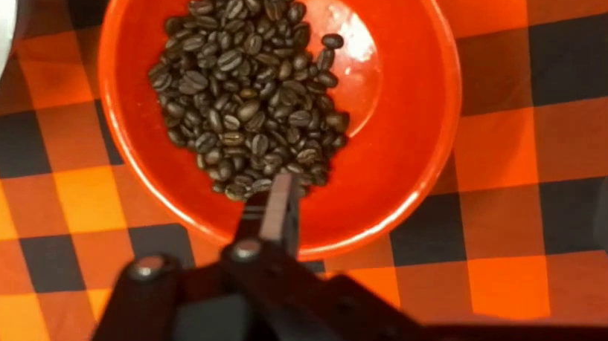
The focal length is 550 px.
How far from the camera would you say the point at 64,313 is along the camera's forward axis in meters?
0.389

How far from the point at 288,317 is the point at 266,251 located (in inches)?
0.81

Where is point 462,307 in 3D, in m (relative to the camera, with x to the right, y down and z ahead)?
(0.091, 0.078, 0.314)

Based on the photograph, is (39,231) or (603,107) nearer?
(603,107)

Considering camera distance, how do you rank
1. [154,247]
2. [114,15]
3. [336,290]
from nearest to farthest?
[336,290] → [114,15] → [154,247]

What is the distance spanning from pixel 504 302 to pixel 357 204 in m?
0.109

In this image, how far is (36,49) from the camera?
32.6 centimetres

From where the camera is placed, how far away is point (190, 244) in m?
0.345

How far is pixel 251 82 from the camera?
28.4 centimetres

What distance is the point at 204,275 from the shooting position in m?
0.117

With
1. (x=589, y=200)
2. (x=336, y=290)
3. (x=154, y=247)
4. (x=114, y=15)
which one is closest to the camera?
(x=336, y=290)

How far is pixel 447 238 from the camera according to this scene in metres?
0.302

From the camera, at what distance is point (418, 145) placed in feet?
0.835

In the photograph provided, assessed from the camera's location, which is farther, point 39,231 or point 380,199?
point 39,231

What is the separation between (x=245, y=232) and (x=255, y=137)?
6.41 inches

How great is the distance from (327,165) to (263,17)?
0.084 metres

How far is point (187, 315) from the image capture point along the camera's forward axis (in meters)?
0.108

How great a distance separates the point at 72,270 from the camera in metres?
0.375

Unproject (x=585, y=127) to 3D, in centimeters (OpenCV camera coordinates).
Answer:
(14.1, -2.1, 26.3)

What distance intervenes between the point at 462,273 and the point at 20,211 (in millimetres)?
280

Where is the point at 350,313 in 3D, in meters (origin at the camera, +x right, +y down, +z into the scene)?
(0.008, 0.023, 0.091)

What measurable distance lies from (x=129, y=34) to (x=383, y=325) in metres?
0.211

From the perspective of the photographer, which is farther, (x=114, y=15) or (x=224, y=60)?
(x=224, y=60)
